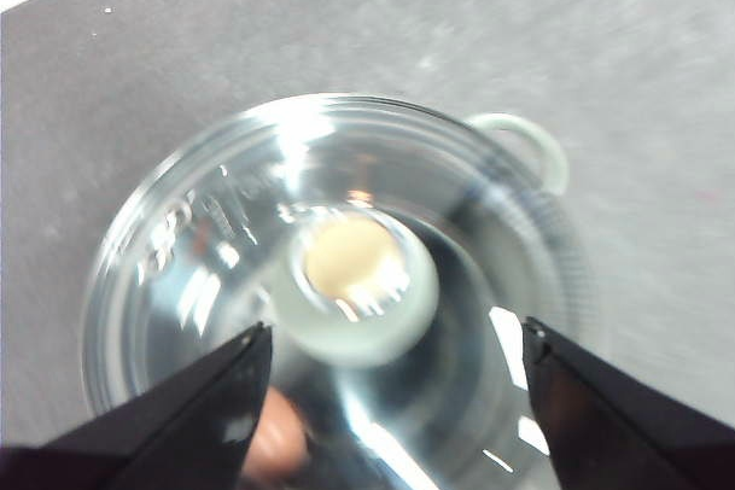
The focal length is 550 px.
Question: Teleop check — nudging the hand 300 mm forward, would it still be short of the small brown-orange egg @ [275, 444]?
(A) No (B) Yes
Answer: (A)

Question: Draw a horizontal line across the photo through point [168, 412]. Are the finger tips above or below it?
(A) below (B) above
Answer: (B)

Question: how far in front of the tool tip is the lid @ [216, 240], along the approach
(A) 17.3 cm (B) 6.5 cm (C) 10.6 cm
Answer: (A)

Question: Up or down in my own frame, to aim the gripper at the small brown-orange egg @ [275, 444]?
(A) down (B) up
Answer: (A)

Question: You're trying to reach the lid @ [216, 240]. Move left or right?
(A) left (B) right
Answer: (A)

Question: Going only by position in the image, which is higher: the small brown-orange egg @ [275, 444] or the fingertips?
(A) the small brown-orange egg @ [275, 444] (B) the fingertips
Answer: (B)

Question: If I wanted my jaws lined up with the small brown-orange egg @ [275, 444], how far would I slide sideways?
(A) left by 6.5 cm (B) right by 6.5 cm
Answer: (A)

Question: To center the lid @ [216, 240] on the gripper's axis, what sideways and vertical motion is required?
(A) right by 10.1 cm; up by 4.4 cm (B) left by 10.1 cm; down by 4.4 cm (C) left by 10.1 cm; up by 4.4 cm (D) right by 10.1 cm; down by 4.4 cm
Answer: (B)

